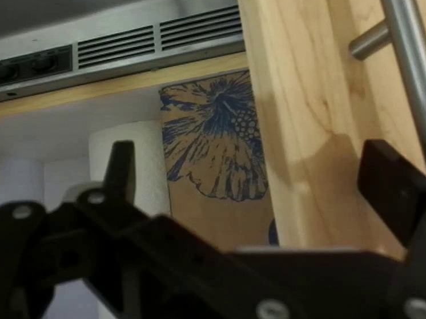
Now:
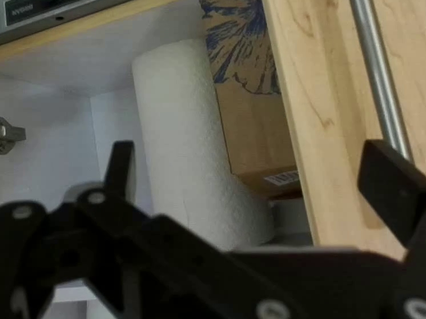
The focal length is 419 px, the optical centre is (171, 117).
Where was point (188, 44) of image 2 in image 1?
[146, 127]
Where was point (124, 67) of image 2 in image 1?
[79, 140]
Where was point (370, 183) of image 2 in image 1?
on the gripper
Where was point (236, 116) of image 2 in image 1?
[187, 218]
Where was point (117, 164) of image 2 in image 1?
on the gripper
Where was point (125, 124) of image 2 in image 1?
hidden
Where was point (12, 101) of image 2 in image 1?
out of view
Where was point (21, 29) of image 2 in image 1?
out of view
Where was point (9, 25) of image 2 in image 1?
out of view
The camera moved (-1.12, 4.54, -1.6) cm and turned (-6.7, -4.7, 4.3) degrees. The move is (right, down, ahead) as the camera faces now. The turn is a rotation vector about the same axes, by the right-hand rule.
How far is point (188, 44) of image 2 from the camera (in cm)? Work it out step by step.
In image 1: (146, 127)
Lens distortion: small
Corrected for the turn = (146, 127) rotated by (6.7, 4.7, -4.3) degrees = (179, 78)
Disparity in y = 78 - 44 = 34 px
Pixels from centre = 78 - 117 = -39 px
Depth = (focal length * move down - pixels from centre * move ahead) / disparity = (419 * 4.54 - (-39) * (-1.6)) / 34 = (1902.26 - 62.4) / 34 = 1839.86 / 34 = 54.1 cm
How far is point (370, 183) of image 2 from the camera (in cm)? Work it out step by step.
In image 1: it moves with the camera, so can't triangulate
Depth by eye ~ 15.6 cm
